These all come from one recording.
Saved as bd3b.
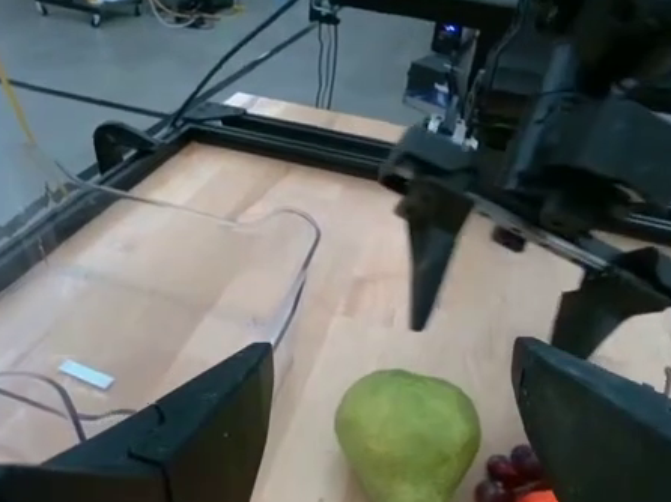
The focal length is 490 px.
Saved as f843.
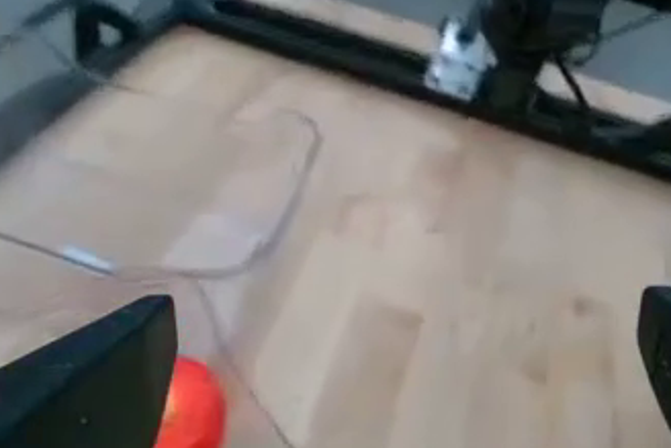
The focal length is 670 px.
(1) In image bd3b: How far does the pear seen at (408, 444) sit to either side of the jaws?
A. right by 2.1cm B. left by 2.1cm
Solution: A
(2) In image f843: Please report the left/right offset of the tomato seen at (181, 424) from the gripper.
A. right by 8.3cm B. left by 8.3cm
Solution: B
